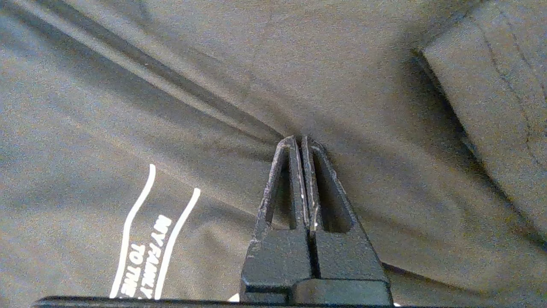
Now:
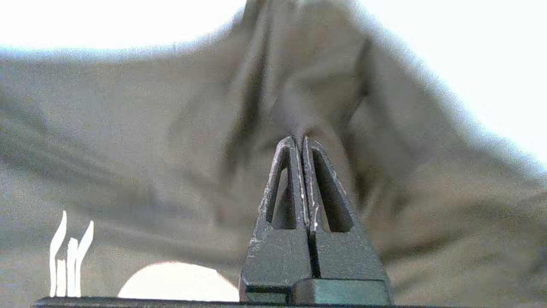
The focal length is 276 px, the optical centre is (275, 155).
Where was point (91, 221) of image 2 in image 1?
[203, 185]
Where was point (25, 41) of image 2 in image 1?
out of view
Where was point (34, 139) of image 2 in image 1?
[126, 32]
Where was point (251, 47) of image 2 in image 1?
out of view
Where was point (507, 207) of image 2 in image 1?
out of view
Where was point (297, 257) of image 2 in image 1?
on the gripper
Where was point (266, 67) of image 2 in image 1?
out of view
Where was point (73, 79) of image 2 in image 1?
out of view
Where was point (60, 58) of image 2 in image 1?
out of view
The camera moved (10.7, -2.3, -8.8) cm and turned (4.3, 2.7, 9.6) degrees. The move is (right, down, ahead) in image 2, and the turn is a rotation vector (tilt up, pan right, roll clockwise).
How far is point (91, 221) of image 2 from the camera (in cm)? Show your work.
Match in image 1: (203, 185)
Lens distortion: small
Without the rotation = (203, 185) rotated by (-4.3, -2.7, -9.6) degrees = (196, 220)
Disparity in x = 196 - 91 = 105 px
Pixels from centre = 196 - 275 = -79 px
Depth = (focal length * move right - pixels from centre * move ahead) / disparity = (276 * 10.7 - (-79) * (-8.8)) / 105 = (2953.2 - 695.2) / 105 = 2258 / 105 = 21.5 cm
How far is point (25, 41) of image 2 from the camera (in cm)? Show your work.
Match in image 1: out of view, so can't triangulate
Depth ~ 21.7 cm
